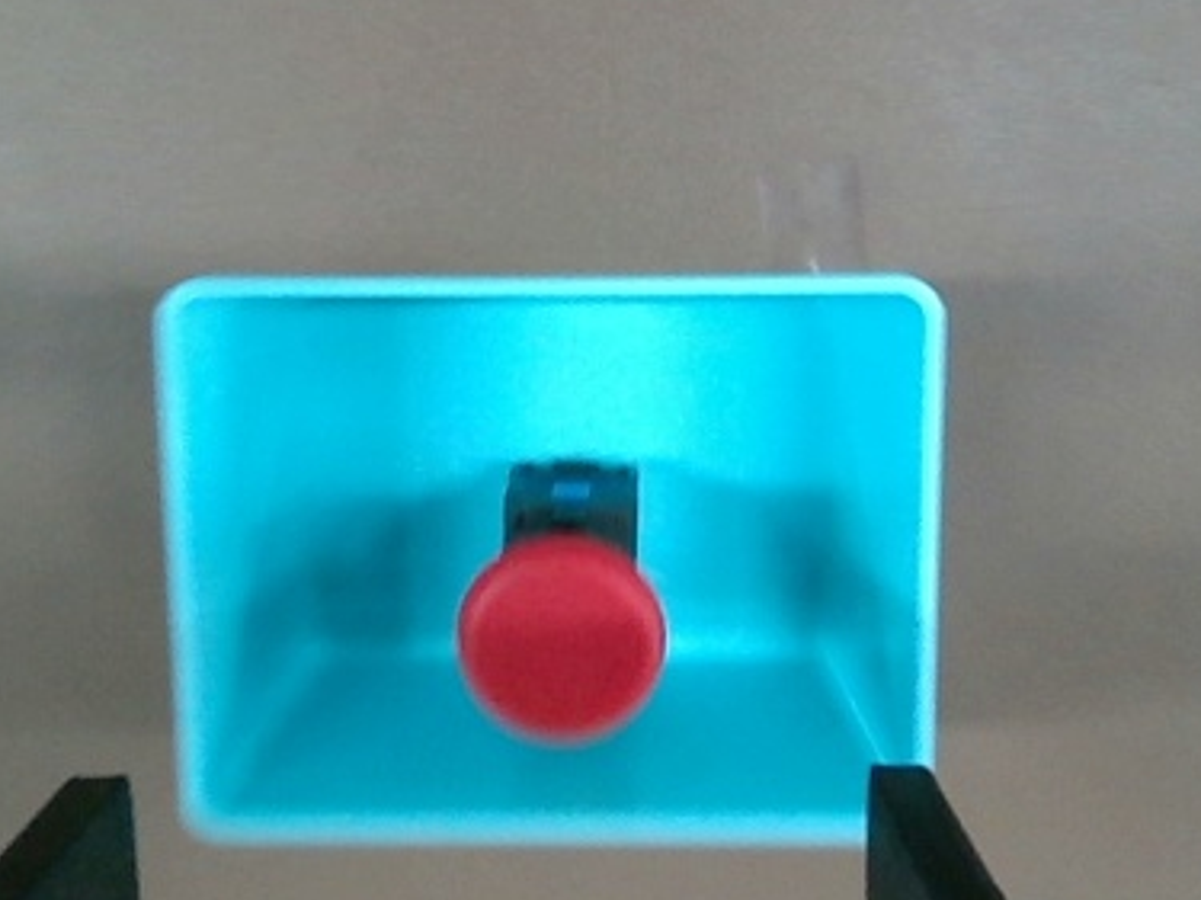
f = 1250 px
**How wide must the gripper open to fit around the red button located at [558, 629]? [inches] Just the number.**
1.4

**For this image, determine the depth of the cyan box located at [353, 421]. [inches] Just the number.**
11.7

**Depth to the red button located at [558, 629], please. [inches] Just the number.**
8.6

